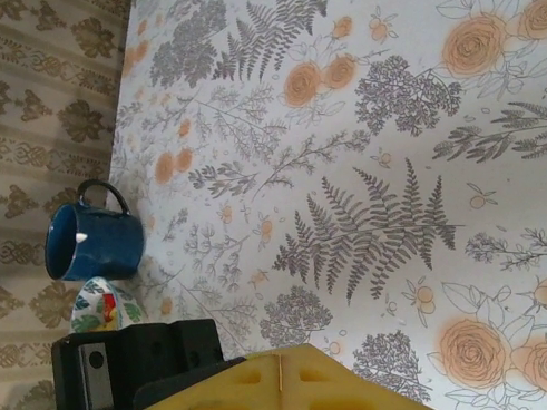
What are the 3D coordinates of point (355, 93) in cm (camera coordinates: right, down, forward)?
(6.5, -8.8, 34.3)

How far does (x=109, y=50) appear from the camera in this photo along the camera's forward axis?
0.726 meters

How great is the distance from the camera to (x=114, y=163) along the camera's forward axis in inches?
24.43

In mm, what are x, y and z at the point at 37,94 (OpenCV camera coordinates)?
(-348, -164, 641)

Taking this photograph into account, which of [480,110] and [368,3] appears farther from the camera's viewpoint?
[368,3]

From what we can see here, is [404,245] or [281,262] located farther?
[281,262]

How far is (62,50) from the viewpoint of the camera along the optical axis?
67.2 cm

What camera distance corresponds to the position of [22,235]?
613 millimetres

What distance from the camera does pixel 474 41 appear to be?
284 millimetres

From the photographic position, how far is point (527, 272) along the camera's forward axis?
24.0 cm

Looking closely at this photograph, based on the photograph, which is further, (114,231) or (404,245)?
(114,231)

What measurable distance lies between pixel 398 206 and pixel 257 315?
158mm

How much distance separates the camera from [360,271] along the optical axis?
31.5 centimetres

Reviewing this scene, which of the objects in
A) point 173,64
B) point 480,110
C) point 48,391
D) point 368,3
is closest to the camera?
point 480,110

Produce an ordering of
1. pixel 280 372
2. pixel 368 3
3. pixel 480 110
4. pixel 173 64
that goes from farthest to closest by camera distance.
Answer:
pixel 173 64 → pixel 368 3 → pixel 480 110 → pixel 280 372

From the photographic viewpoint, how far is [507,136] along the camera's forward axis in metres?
0.260

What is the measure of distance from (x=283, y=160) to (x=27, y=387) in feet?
1.667

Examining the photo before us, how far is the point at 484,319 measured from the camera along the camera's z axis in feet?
0.827

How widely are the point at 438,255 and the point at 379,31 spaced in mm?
179

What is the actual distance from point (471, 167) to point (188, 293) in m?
0.301

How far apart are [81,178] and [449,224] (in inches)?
22.77

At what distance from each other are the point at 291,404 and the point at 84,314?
20.03 inches

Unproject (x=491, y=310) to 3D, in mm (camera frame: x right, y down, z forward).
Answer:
(127, 61, 249)
